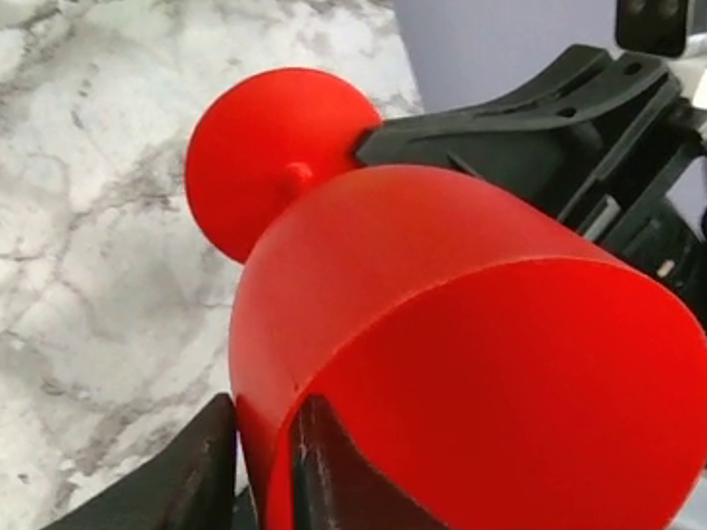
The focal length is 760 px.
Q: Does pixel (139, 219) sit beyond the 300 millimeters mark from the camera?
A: Yep
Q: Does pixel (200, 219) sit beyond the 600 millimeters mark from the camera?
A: Nope
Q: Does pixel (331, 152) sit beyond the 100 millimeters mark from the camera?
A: Yep
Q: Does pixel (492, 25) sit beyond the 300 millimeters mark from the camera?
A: Yep
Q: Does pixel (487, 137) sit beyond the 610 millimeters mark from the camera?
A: Nope
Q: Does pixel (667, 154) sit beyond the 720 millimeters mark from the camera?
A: Nope
